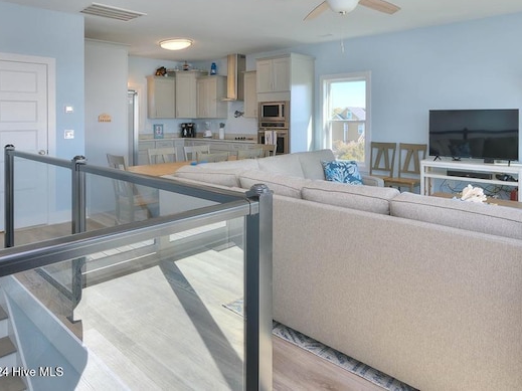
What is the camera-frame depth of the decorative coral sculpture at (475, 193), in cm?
320.3
